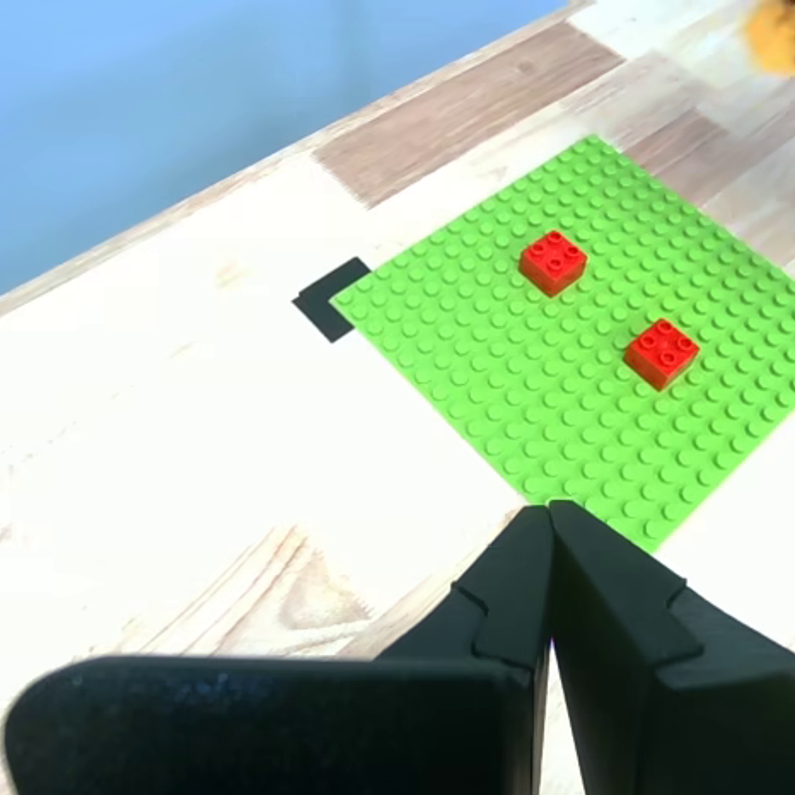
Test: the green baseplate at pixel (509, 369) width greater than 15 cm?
yes
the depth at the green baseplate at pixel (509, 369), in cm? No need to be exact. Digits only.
42
